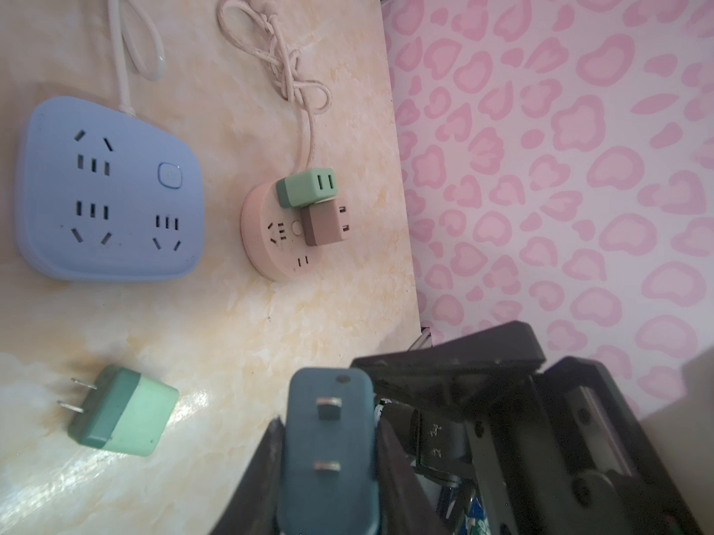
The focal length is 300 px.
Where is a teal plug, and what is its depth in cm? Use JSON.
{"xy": [327, 477], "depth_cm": 7.9}
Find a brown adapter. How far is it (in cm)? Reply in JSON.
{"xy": [327, 222], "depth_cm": 30.4}
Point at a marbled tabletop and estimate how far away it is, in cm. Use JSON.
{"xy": [234, 300], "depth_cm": 28.0}
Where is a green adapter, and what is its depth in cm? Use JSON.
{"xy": [307, 184], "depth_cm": 27.2}
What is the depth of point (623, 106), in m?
0.499
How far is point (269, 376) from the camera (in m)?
0.308
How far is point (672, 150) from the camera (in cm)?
47.6
